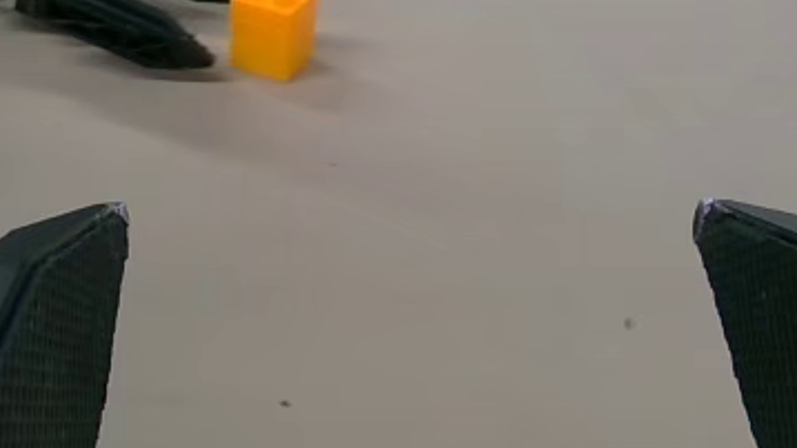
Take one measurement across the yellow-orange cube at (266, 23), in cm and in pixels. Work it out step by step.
Real size ≈ 3.8 cm
Edges: (232, 20), (313, 29)
Size in pixels = √((313 - 232)² + (29 - 20)²) = 81 px
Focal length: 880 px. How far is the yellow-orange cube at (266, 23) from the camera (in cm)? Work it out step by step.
Distance = focal length × real size / size in pixels = 880 × 3.8 / 81 = 41.3 cm
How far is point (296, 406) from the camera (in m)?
0.254
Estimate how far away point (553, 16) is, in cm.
49.3
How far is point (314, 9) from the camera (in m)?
0.409
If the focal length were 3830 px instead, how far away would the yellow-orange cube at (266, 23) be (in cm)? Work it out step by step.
Distance = focal length × real size / size in pixels = 3830 × 3.8 / 81 = 179.7 cm
